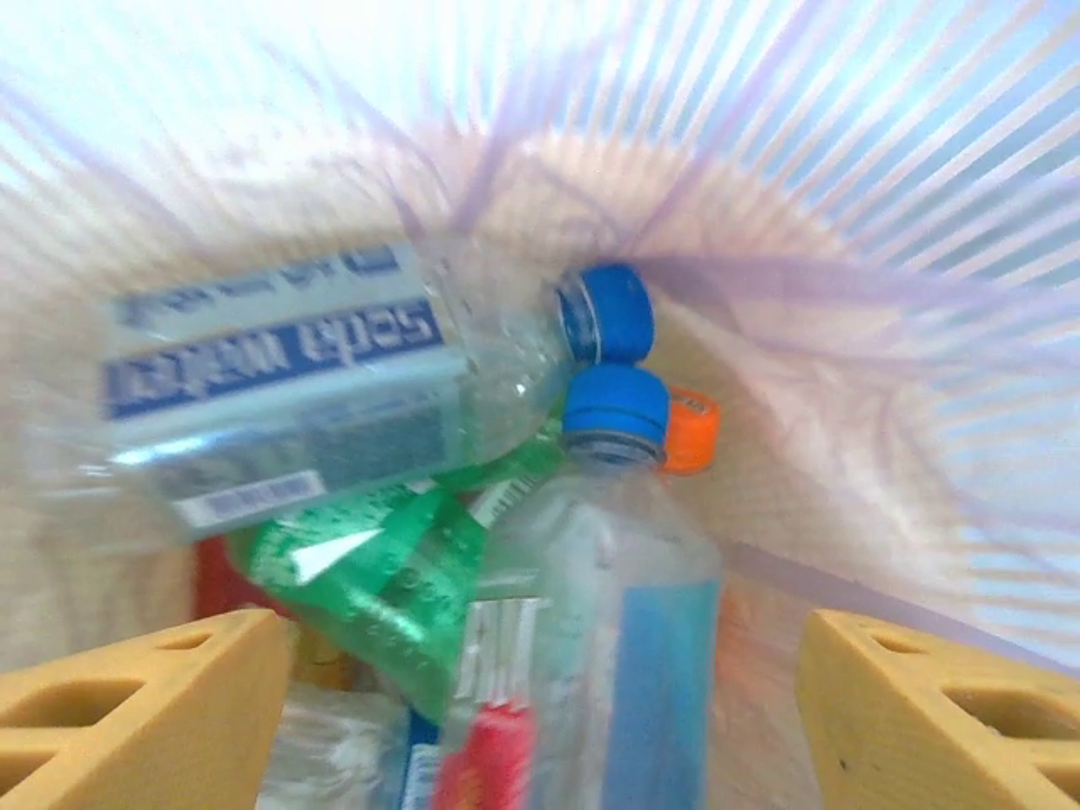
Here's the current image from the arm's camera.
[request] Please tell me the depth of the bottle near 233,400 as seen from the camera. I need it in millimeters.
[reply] ~153 mm
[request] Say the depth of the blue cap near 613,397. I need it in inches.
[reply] ~7.1 in
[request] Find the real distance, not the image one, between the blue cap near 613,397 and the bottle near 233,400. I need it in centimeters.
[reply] ~9.5 cm
